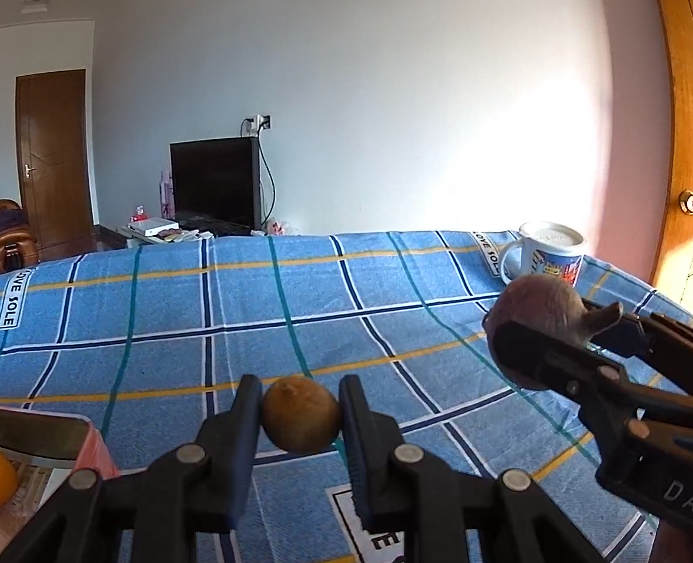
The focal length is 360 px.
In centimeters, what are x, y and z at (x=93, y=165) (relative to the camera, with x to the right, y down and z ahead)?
(-296.5, -144.4, 334.8)

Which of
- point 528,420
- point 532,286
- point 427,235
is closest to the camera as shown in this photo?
point 532,286

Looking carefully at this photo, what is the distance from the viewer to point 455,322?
1.241ft

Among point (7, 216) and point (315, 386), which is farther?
point (7, 216)

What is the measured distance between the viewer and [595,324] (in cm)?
12.0

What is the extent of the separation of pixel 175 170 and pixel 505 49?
6.006ft

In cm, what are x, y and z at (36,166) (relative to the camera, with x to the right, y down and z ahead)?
(-338.6, -135.7, 273.4)

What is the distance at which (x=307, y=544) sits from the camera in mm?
142

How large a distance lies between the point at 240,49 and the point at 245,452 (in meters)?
2.037

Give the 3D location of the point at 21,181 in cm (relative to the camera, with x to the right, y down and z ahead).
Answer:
(-350.7, -117.3, 262.4)

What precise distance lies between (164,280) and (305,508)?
0.276 metres

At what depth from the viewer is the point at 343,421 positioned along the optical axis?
0.107 meters

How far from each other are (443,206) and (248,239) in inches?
39.23

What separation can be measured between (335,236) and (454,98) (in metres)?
0.961

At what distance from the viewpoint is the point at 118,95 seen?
2565mm

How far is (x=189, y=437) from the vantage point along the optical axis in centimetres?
19.9

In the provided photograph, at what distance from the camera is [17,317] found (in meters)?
0.261

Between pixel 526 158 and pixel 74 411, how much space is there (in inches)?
49.14

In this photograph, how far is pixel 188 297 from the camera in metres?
0.337

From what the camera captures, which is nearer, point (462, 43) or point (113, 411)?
point (113, 411)

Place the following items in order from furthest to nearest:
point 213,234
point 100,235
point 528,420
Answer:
point 100,235
point 213,234
point 528,420

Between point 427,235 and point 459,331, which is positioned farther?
point 427,235

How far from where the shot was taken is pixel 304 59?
1383 mm
